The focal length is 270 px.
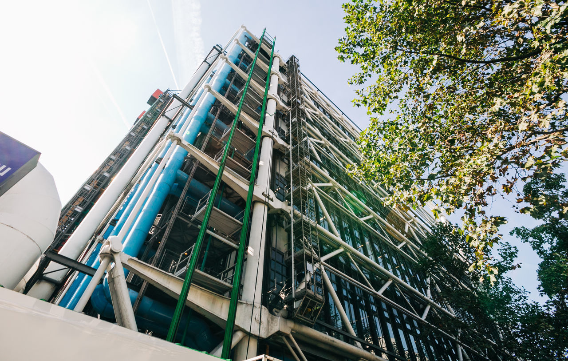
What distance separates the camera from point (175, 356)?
460cm

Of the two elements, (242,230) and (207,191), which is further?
(207,191)

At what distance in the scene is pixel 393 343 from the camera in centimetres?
1652

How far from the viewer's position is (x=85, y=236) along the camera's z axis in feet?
39.4

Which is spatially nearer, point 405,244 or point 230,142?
point 230,142

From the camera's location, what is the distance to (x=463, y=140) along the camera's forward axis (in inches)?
442

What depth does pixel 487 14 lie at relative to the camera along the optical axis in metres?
10.3

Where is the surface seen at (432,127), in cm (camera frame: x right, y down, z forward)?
(657, -233, 1198)

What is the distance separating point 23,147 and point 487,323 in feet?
82.6

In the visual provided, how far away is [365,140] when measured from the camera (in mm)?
13648

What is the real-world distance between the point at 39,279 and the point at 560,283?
2792 cm

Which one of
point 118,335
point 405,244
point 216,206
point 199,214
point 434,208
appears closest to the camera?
point 118,335

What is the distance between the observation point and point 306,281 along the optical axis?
11555mm

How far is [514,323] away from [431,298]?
566 cm

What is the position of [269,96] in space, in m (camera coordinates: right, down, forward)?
(-1.24, -7.22, 23.34)

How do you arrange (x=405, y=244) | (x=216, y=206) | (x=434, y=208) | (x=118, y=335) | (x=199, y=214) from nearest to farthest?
(x=118, y=335)
(x=434, y=208)
(x=199, y=214)
(x=216, y=206)
(x=405, y=244)

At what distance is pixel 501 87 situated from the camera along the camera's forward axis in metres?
10.1

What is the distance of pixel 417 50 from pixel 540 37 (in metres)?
4.82

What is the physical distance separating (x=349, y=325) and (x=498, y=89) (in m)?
11.8

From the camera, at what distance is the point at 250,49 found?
32.3 meters

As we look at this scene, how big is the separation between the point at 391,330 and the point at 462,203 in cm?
1178

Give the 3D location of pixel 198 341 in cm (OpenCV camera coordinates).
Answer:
(-332, 624, 1050)

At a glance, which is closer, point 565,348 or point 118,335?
point 118,335
